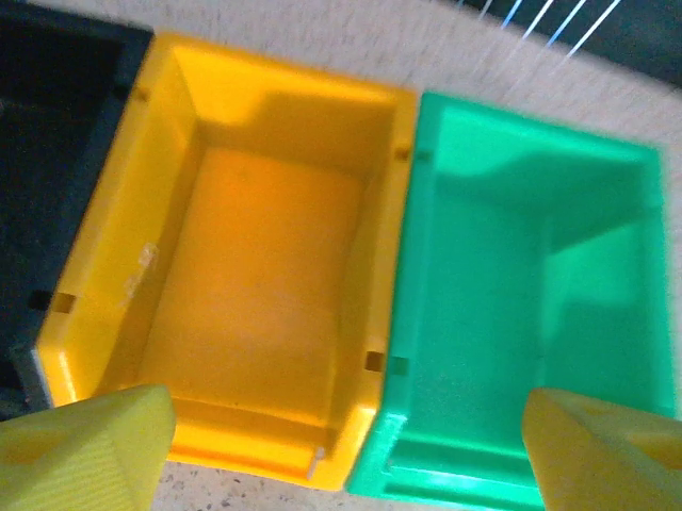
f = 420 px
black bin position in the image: (43, 160)
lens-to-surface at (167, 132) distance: 19.0 centimetres.
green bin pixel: (522, 309)
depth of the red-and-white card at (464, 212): Not in the image.
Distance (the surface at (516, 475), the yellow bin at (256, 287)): 15.7 centimetres.
